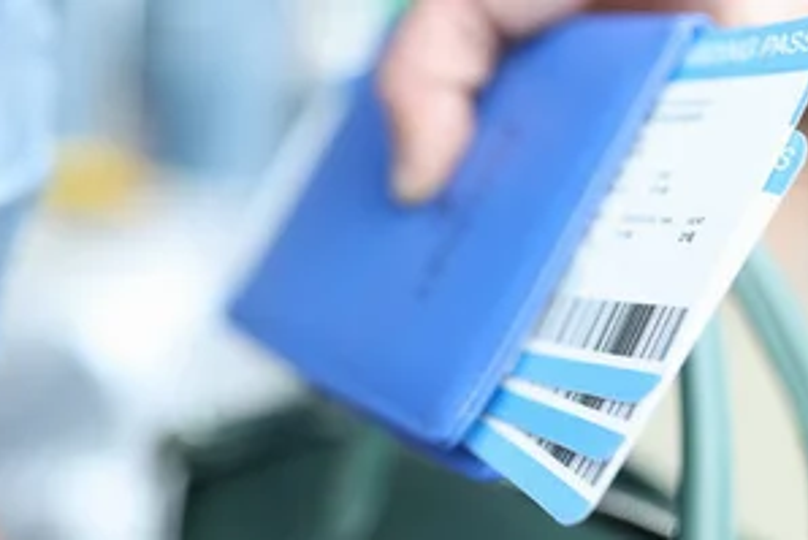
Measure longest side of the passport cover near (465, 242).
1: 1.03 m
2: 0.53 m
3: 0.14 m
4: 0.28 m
3

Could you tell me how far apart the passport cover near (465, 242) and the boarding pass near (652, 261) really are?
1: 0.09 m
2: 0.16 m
1

